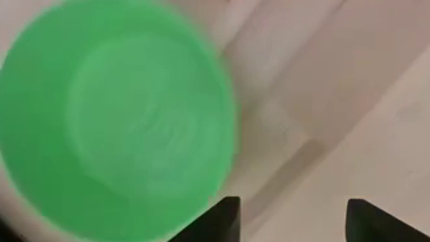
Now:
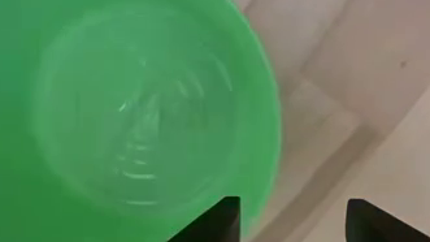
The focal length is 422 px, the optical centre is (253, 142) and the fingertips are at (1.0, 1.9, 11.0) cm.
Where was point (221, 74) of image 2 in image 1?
[205, 95]
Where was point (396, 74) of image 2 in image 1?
[340, 102]
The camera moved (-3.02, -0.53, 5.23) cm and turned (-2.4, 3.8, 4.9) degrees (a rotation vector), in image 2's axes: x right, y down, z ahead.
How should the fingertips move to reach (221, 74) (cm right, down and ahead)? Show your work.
Same point in image 1: (205, 95)
Lens distortion: small
Without the rotation = (205, 95) rotated by (2.4, -3.8, -4.9) degrees = (171, 82)
Disparity in x = 171 − 221 = -50 px
Pixels from centre = 171 − 253 = -82 px
Depth = (focal length × move right − pixels from centre × move ahead) / disparity = (422 × (-3.02) − (-82) × 5.23) / (-50) = (-1274.44 − (-428.86)) / (-50) = -845.58 / (-50) = 16.9 cm
Right of the camera = (x − centre x) × depth / focal length = (221 − 253) × 16.9 / 422 = -1.3 cm
Down from the camera = (y − centre y) × depth / focal length = (74 − 142) × 16.9 / 422 = -2.7 cm
From the fingertips = (right, down, depth) − fingertips = (-1.3, -2.7, 16.9) − (1.0, 1.9, 11.0) = (-2.3, -4.6, 5.9) cm
If I closed now, would that point be between the fingertips? no
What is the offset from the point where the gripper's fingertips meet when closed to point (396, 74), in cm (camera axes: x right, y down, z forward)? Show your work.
Same point in image 1: (340, 102)
Lens distortion: small
Without the rotation = (340, 102) rotated by (2.4, -3.8, -4.9) degrees = (307, 79)
Disparity in x = 307 − 396 = -89 px
Pixels from centre = 307 − 253 = 54 px
Depth = (focal length × move right − pixels from centre × move ahead) / disparity = (422 × (-3.02) − 54 × 5.23) / (-89) = (-1274.44 − 282.42) / (-89) = -1556.86 / (-89) = 17.5 cm
Right of the camera = (x − centre x) × depth / focal length = (396 − 253) × 17.5 / 422 = 5.9 cm
Down from the camera = (y − centre y) × depth / focal length = (74 − 142) × 17.5 / 422 = -2.8 cm
From the fingertips = (right, down, depth) − fingertips = (5.9, -2.8, 17.5) − (1.0, 1.9, 11.0) = (4.9, -4.7, 6.5) cm
If I closed now, would that point be between the fingertips? no
